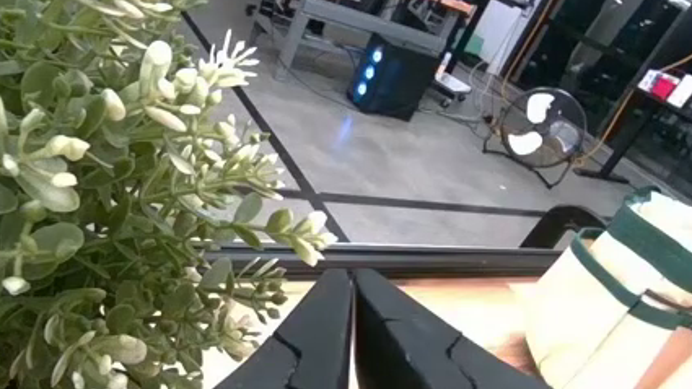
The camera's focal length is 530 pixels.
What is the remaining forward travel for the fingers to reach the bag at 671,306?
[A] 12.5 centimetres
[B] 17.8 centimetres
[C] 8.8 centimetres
B
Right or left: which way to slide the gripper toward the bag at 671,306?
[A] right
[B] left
A
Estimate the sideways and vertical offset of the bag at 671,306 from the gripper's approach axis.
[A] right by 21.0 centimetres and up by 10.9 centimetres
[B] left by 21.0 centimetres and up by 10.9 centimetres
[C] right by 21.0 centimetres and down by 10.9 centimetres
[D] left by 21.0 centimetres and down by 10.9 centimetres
C
